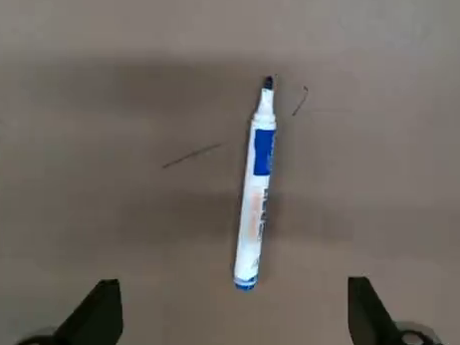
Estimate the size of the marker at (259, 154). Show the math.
Actual size ≈ 13.6 cm
Edges: (244, 289), (268, 77)
Size in pixels = sqrt((268 - 244)^2 + (289 - 77)^2) = 213 px
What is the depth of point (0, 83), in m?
0.237
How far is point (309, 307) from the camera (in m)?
0.266
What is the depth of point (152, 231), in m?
0.257
